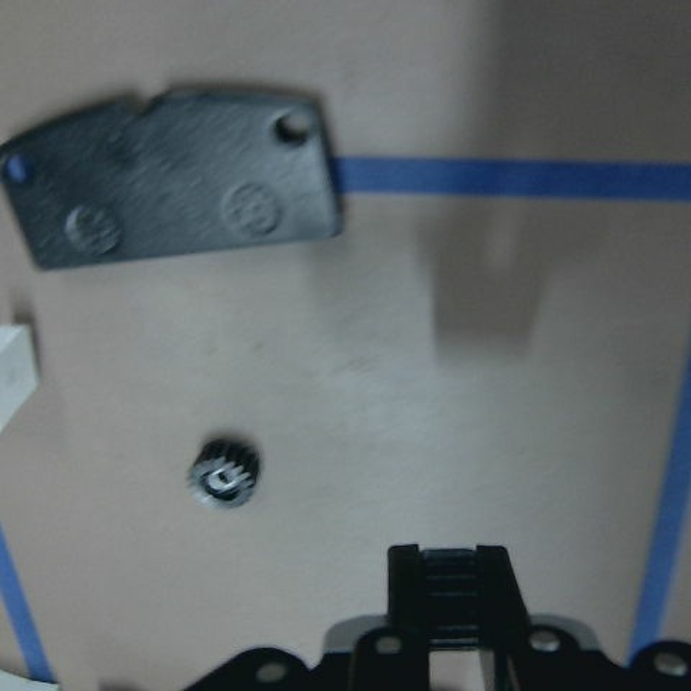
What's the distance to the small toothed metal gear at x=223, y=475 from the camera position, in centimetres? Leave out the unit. 22.2
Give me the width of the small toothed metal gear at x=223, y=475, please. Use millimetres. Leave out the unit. 22
